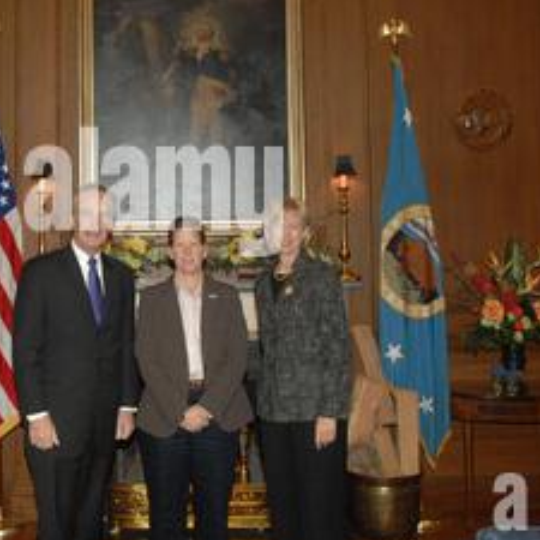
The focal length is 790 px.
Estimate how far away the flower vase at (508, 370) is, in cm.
493.4
